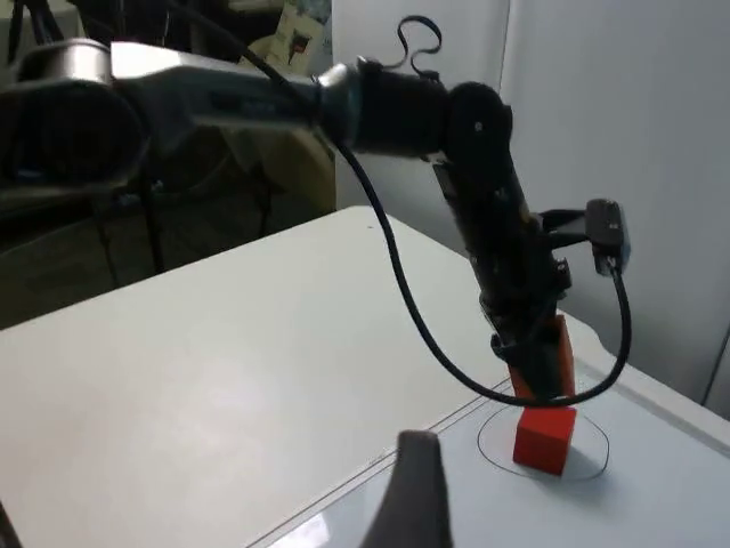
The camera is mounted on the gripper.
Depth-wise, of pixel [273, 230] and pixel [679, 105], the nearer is pixel [679, 105].
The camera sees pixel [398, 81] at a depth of 17.6 inches.
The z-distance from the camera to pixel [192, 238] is 112.2 inches.
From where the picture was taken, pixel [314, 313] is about 37.3 inches away.
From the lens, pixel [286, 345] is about 35.0 inches away.
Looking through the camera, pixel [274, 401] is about 31.4 inches away.
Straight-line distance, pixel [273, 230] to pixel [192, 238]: 13.3 inches.
